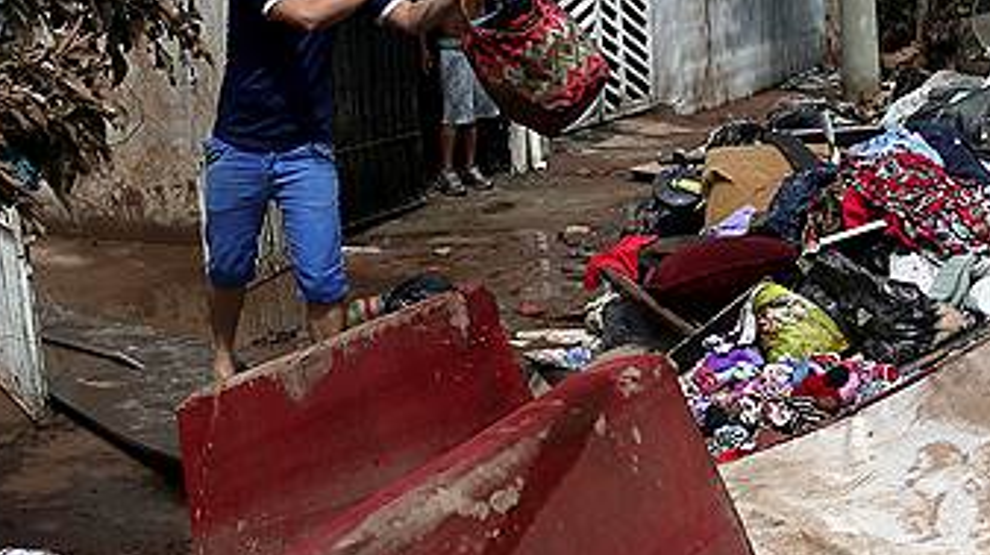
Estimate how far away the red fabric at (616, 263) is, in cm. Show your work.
Endpoints: (584, 287), (657, 236)
Physical span ≈ 38.4 cm
Apparent span = √((657 - 584)² + (287 - 236)²) = 89 px
Focal length ≈ 1590 px
Depth = focal length · physical span / apparent span = 1590 · 38.4 / 89 = 686.0 cm
